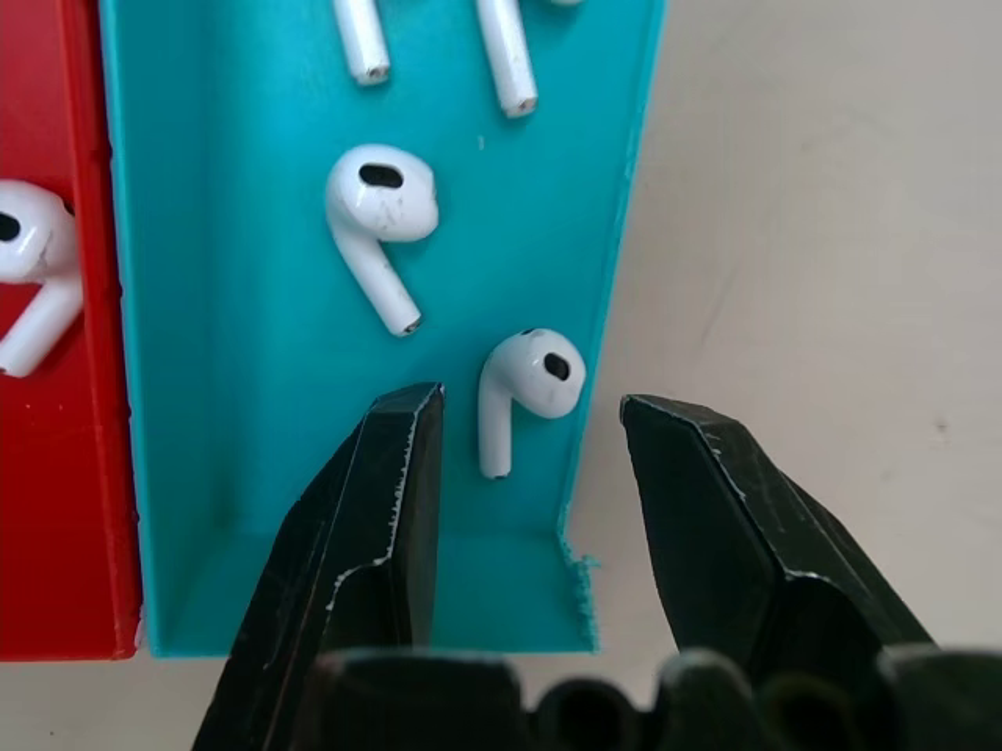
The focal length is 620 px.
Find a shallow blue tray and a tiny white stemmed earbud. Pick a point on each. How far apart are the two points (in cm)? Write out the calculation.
Shallow blue tray: pixel (237, 468), depth ≈ 11.5 cm
Tiny white stemmed earbud: pixel (529, 391), depth ≈ 10.7 cm
Difference across the image ≈ 5.6 cm
Depth difference = 11.5 - 10.7 = 0.8 cm
Total distance = √(difference across the image² + depth difference²) = √(5.6² + 0.8²) = 5.7 cm
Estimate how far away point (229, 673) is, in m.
0.06
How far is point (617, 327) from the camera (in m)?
0.12
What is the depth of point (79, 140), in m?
0.07
